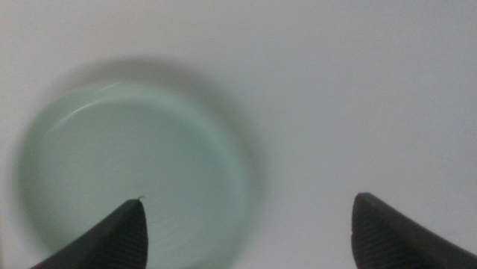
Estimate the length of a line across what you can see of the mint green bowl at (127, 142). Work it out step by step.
Physical size ≈ 19.2 cm
Opposite edges: (20, 156), (252, 191)
Apparent size = √((252 − 20)² + (191 − 156)²) = 235 px
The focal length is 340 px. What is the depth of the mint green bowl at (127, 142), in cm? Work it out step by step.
Distance = focal length × physical size / apparent size = 340 × 19.2 / 235 = 27.8 cm
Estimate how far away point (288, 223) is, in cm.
28.0
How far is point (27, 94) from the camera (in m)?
0.274
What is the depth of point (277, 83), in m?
0.269
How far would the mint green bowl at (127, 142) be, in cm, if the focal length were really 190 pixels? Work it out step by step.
Distance = focal length × physical size / apparent size = 190 × 19.2 / 235 = 15.5 cm
